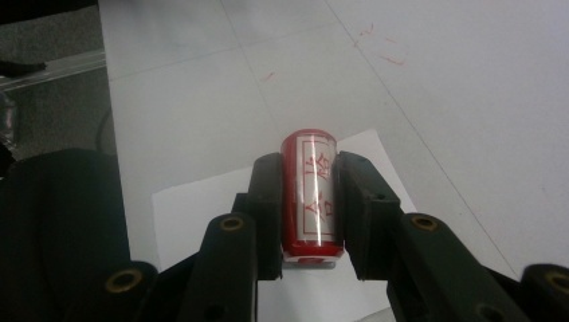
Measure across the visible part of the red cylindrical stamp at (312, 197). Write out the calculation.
Actual size ≈ 4.5 cm
Edges: (311, 129), (313, 263)
Size in the image = √((313 − 311)² + (263 − 129)²) = 134 px
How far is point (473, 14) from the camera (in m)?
0.265
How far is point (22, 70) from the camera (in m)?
1.012
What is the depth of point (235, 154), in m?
0.195
